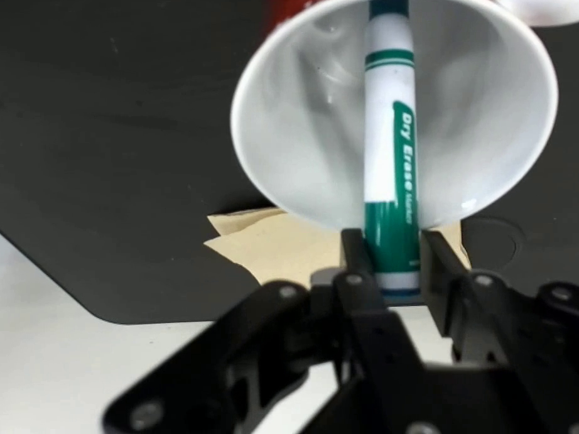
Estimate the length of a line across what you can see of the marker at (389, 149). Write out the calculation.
True span ≈ 1.7 cm
Opposite edges: (364, 150), (415, 149)
Span in the image = √((415 − 364)² + (150 − 149)²) = 51 px
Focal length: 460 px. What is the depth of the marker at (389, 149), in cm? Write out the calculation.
Depth = focal length × true span / span in the image = 460 × 1.7 / 51 = 15.3 cm
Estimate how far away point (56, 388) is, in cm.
56.7
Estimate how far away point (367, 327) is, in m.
0.099
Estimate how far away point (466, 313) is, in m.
0.120
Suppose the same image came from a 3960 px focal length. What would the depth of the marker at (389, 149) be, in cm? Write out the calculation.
Depth = focal length × true span / span in the image = 3960 × 1.7 / 51 = 132.0 cm
